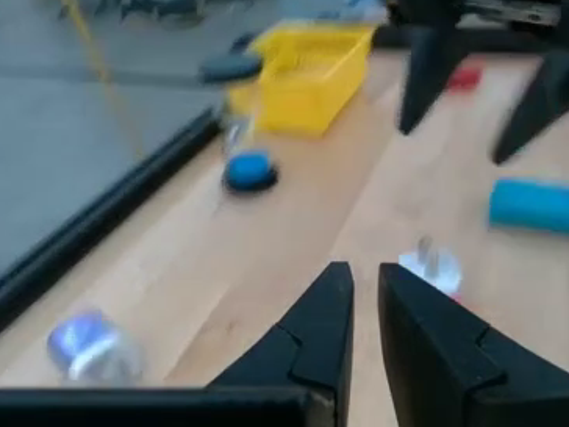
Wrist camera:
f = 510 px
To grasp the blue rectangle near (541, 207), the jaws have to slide right.
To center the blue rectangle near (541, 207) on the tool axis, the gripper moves 131 millimetres to the right and 62 millimetres down.
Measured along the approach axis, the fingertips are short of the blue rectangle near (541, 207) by 199 millimetres.
